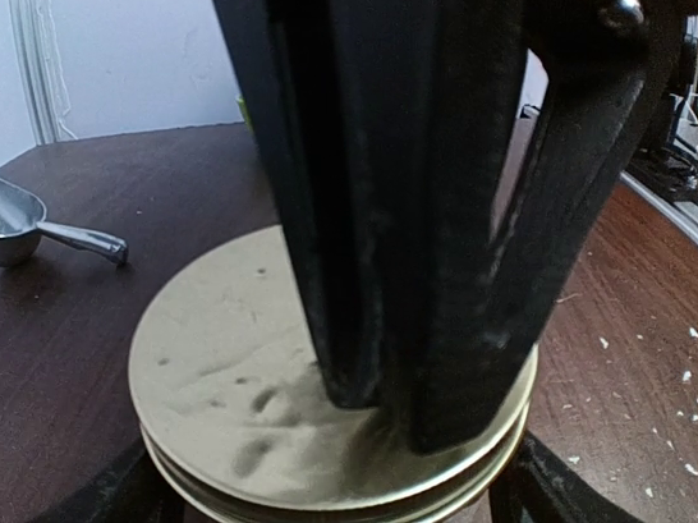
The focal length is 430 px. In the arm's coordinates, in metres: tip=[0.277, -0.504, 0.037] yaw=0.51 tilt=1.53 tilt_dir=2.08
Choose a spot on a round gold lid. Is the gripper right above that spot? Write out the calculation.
Round gold lid: pixel (228, 394)
Spot straight below the gripper: (336, 451)
Error right in the picture ≈ -0.015 m
Error up in the picture ≈ -0.012 m, after correcting for the viewing angle (in raw pixels, the point is above the landing spot)
Picture right, in the arm's axes = (cos(yaw), sin(yaw)) = (cos(0.51), sin(0.51)) = (0.873, 0.488)
Picture up, in the arm's axes = (-sin(yaw), cos(yaw)) = (-0.488, 0.873)
Move = error right * picture right + error up * picture up = -0.015 * (0.873, 0.488) + (-0.012) * (-0.488, 0.873) = (-0.007, -0.018) m
Goal = tip + move = (0.277, -0.504) + (-0.007, -0.018) = (0.270, -0.522) m
Distance to move = sqrt((-0.007)^2 + (-0.018)^2) = 0.019 m
Lined up (within 0.02 m)? 0.019 < 0.02, so yes
